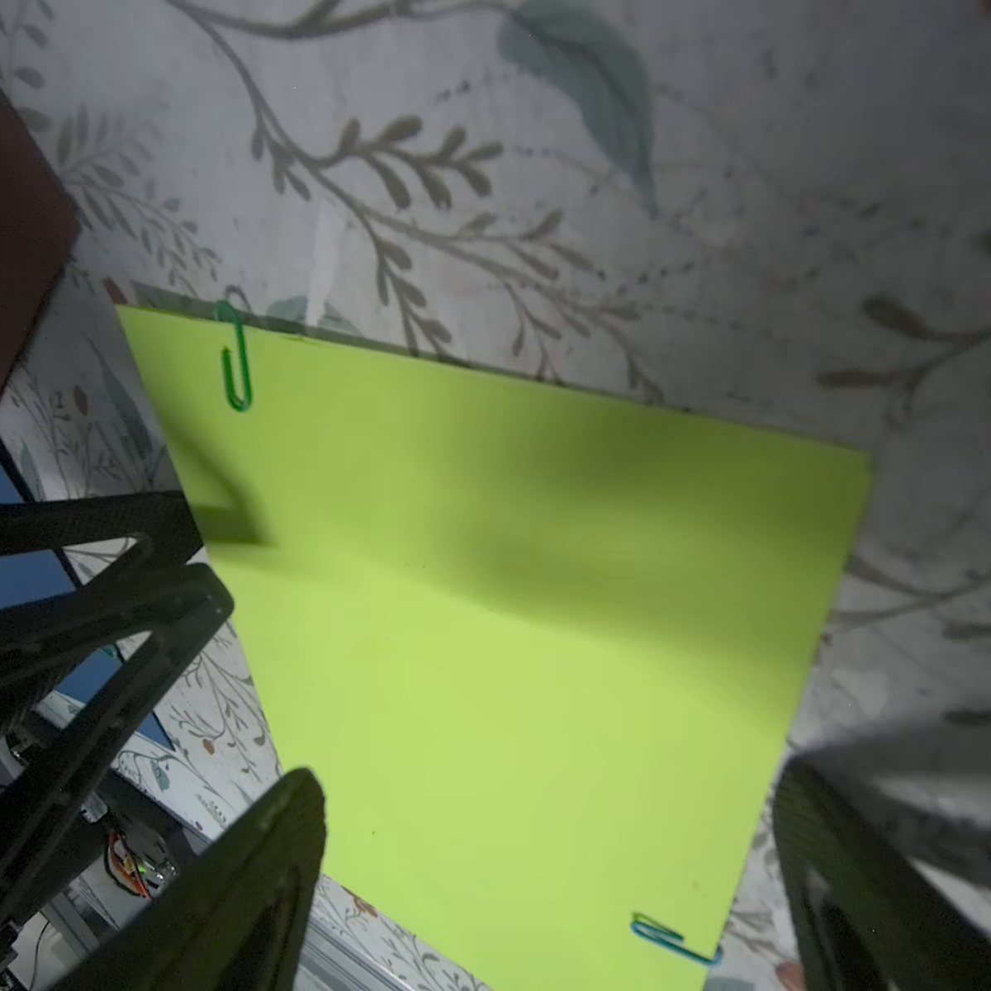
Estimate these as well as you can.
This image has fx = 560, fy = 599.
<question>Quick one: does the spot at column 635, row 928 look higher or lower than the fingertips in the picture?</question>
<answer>The spot at column 635, row 928 is lower in the picture.</answer>
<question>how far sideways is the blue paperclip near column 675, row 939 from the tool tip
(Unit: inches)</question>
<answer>It comes to 1.1 in to the right.</answer>
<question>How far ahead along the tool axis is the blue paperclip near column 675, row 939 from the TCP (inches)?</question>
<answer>About 0.4 in.</answer>
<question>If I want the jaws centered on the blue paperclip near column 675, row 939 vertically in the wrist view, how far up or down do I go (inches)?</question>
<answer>2.3 in down relative to the gripper axis.</answer>
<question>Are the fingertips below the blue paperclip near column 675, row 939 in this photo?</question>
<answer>No.</answer>
